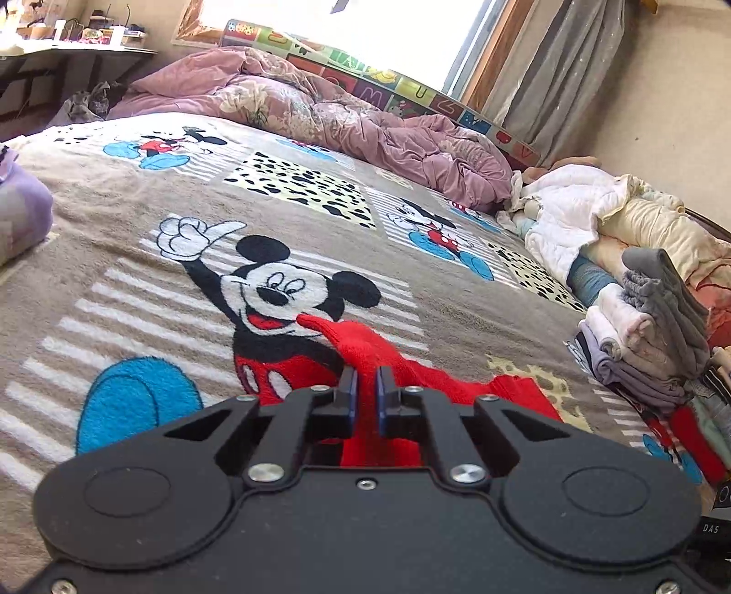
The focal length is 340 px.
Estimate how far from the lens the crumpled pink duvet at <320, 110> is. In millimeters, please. Around 1147 millimeters.
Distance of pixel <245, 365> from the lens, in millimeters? Estimated at 218 millimeters.
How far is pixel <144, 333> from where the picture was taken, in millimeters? Approximately 196 millimeters.
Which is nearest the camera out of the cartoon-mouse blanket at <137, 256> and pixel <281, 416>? Pixel <281, 416>, by the look of it.
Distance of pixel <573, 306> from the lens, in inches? That's 29 inches.
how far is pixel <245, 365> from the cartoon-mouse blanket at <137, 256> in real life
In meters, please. Looks like 0.15 meters.
